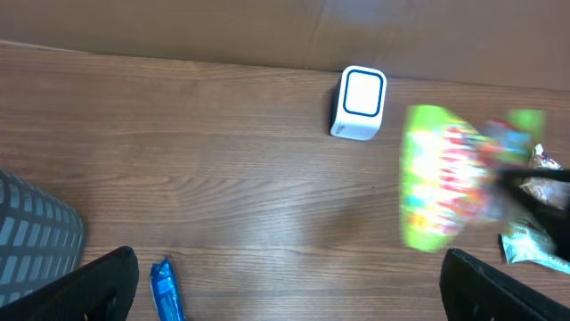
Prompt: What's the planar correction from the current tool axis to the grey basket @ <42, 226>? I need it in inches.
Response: It's 11.2 inches to the left and 5.6 inches down.

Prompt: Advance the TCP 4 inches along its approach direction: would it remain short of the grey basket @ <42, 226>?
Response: Yes.

